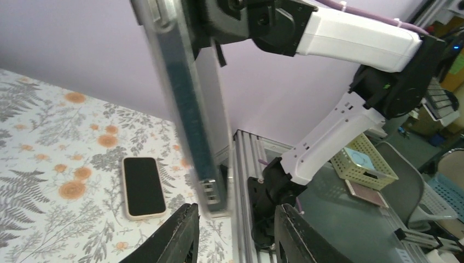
<question>What width must the gripper clear to close on the phone at pixel (145,204) (centimeters)? Number only.</question>
<answer>7.2</answer>
<question>Please tell me the depth of the phone at pixel (145,204) as seen from the camera. Measure in centimeters. Number only.</question>
<answer>45.5</answer>
